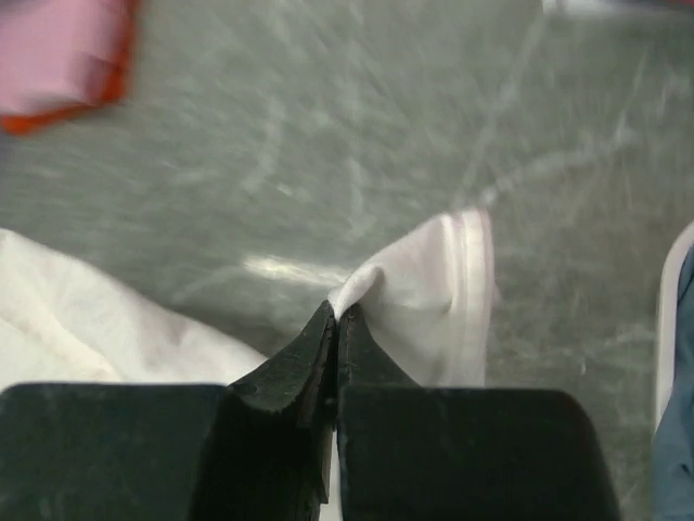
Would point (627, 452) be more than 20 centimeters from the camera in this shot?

yes

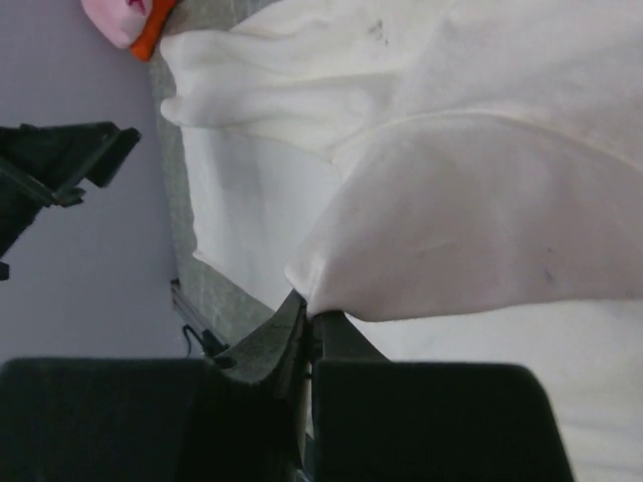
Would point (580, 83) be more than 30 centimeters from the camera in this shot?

no

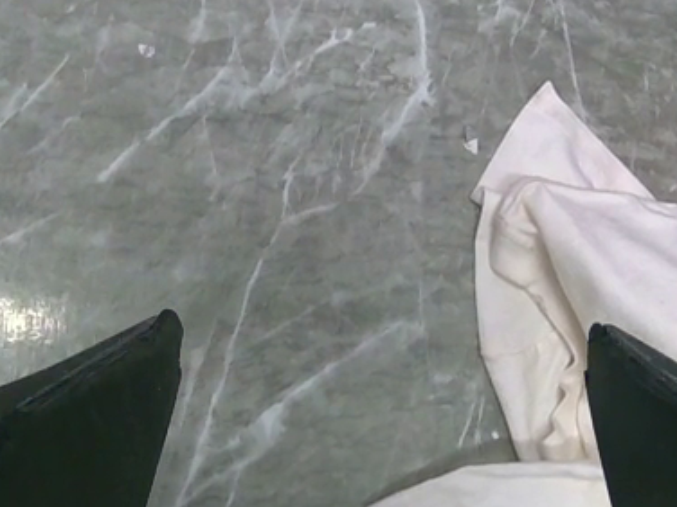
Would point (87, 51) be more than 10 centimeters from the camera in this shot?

yes

